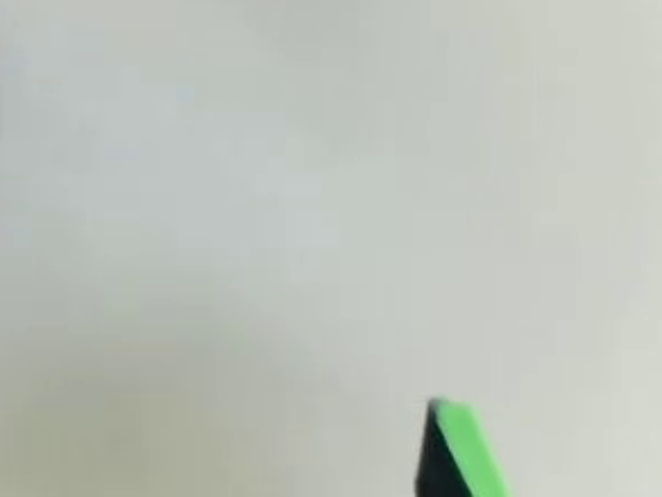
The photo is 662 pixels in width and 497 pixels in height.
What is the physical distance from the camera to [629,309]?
1.206 feet

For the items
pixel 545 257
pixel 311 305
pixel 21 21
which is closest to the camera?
pixel 21 21

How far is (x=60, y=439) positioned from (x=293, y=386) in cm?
9.2

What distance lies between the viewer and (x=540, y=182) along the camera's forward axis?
0.350 metres

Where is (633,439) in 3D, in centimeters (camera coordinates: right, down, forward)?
(14.7, 9.1, 37.3)

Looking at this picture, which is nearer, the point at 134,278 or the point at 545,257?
the point at 134,278

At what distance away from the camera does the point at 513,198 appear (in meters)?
0.346

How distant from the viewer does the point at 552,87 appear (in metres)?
0.350

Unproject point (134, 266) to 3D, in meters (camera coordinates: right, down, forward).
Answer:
(-0.072, 0.007, 0.298)

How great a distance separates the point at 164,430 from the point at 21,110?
0.433ft

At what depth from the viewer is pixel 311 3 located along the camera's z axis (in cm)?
31.6

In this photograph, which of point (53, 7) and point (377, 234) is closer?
point (53, 7)

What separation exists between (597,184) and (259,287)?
160 mm

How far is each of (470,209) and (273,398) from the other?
11.1 centimetres

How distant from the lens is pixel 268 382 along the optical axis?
316 millimetres

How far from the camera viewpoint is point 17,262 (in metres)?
0.285

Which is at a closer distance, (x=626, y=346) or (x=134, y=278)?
(x=134, y=278)

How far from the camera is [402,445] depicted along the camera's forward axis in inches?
13.18

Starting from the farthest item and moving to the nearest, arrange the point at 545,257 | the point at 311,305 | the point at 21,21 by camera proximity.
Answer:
the point at 545,257, the point at 311,305, the point at 21,21

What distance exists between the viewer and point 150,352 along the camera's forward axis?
30.1 cm

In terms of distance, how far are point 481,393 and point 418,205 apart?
0.279 feet

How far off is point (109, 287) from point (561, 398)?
7.96 inches

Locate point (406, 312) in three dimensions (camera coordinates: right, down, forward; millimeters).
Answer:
(31, 26, 333)
